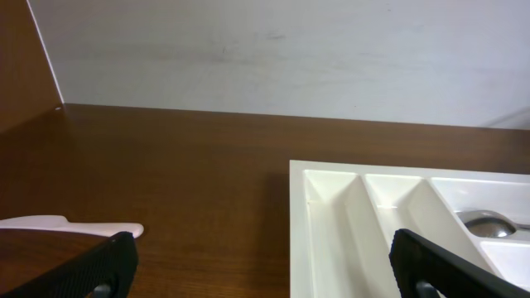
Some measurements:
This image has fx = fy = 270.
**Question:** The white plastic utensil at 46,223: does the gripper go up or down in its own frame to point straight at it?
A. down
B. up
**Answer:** A

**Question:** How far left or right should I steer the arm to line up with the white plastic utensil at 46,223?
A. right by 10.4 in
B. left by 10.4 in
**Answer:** B

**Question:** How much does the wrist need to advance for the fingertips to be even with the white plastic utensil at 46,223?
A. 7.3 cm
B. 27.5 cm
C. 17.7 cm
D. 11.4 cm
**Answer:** C

